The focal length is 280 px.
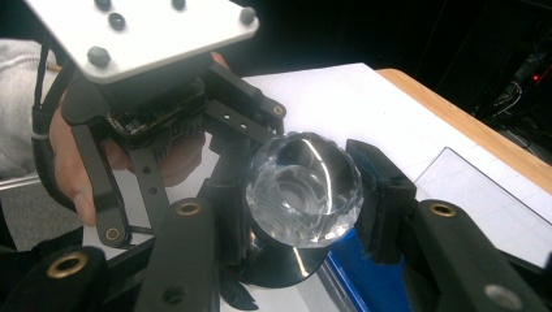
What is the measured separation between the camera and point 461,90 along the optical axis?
135.3 centimetres

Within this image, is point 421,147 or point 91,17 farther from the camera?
point 421,147

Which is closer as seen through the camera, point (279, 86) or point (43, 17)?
point (43, 17)

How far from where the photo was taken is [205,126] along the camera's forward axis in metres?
0.161

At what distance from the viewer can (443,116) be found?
1.586 ft

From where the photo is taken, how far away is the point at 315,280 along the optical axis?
23.7 cm

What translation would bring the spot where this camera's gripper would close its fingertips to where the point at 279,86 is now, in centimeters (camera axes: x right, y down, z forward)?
(-0.2, -12.3, 36.4)

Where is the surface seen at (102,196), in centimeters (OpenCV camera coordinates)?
(-7.3, 1.7, 11.9)

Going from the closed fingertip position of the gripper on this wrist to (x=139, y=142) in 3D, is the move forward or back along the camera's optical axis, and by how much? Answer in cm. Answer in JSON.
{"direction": "forward", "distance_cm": 2.2}

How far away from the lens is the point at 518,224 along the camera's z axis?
20.2 cm

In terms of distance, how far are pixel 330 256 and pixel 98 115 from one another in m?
0.197

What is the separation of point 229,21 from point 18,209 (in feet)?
4.462

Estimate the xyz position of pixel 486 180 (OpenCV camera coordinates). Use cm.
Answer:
(16.3, 1.9, 21.8)

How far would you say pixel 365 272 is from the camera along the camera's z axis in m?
0.230

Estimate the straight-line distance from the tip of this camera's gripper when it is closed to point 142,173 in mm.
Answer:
72

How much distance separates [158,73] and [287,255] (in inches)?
3.76

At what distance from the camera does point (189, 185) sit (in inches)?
11.85

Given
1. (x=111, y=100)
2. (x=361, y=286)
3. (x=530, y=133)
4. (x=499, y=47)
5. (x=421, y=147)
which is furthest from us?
(x=530, y=133)

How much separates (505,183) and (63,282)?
438mm

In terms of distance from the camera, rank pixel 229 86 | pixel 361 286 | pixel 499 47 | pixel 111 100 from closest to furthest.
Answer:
pixel 111 100, pixel 229 86, pixel 361 286, pixel 499 47

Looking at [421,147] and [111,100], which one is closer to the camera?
[111,100]

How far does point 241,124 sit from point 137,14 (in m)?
0.074

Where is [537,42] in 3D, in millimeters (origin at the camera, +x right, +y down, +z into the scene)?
(1319, -574, 1421)

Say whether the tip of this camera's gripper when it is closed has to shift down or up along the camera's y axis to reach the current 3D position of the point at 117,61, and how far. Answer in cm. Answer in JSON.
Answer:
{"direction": "up", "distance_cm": 3.5}

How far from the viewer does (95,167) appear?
12.2cm

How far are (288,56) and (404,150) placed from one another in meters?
1.044

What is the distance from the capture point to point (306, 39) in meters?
1.312
